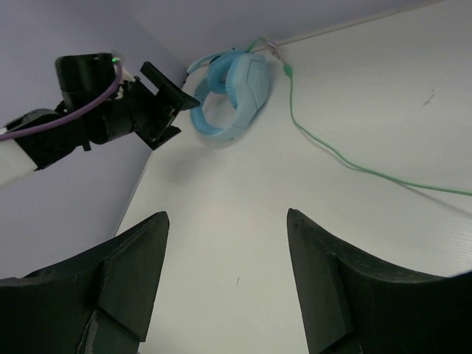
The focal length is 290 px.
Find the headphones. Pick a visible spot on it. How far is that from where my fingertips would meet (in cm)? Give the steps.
Where the fingertips would meet: at (227, 216), depth ~ 14.9 cm
Headphones: at (245, 69), depth ~ 53.3 cm
Ahead = object depth - fingertip depth = 53.3 - 14.9 = 38.4 cm
Right of the fingertips ~ 1.9 cm
Down from the fingertips ~ -22.0 cm
Straight-line distance = sqrt(ahead**2 + right**2 + down**2) = sqrt(38.4**2 + 1.9**2 + (-22.0)**2) = 44.3 cm
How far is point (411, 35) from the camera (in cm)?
45.8
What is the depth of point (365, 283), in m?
0.060
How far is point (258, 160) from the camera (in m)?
0.549
